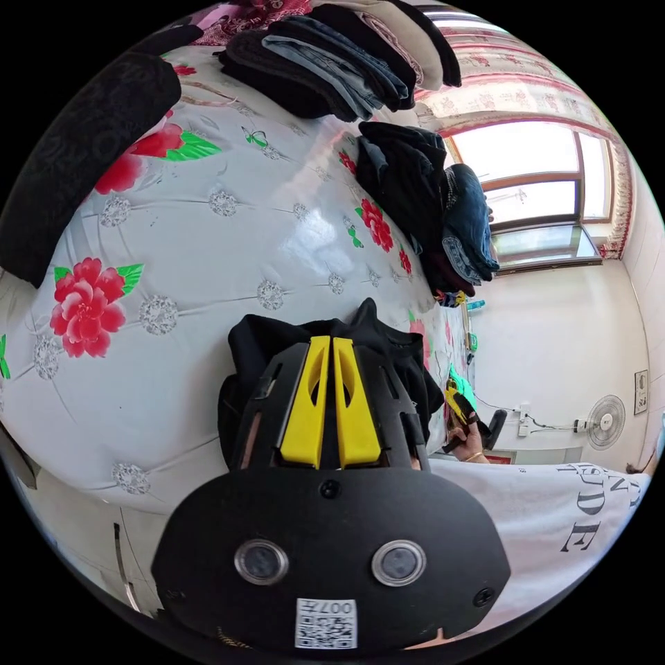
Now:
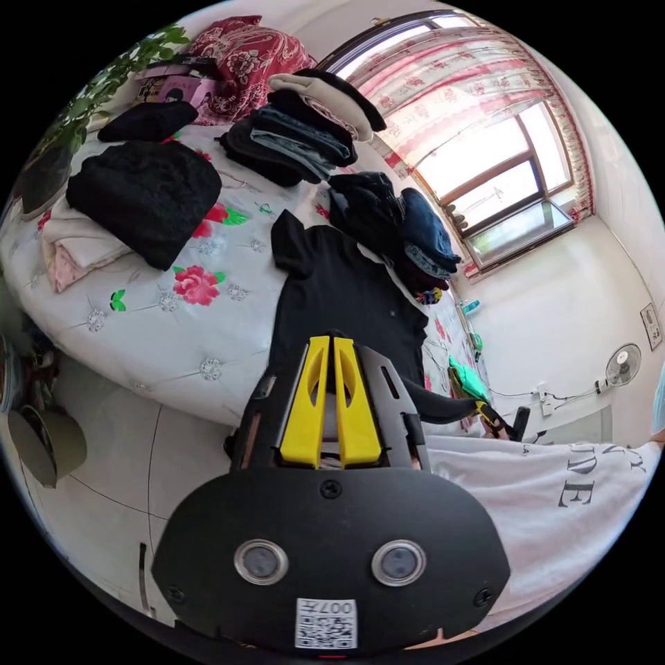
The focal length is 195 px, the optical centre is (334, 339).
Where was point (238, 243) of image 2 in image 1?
[185, 196]
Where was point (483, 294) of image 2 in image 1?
[490, 296]
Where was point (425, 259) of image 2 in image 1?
[462, 257]
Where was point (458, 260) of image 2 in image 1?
[496, 268]
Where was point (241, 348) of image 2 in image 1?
[174, 440]
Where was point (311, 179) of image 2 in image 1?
[342, 114]
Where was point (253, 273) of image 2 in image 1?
[203, 261]
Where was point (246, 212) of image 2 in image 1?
[221, 140]
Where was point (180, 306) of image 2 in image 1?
[62, 364]
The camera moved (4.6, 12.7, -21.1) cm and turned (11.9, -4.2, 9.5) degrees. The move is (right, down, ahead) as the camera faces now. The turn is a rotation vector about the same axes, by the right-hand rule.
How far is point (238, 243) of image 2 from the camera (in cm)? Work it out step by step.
In image 1: (185, 196)
Lens distortion: too large to triangulate
Estimated depth ≈ 39.9 cm
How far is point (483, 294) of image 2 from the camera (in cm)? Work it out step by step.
In image 1: (490, 296)
Lens distortion: too large to triangulate
Estimated depth ≈ 227.7 cm
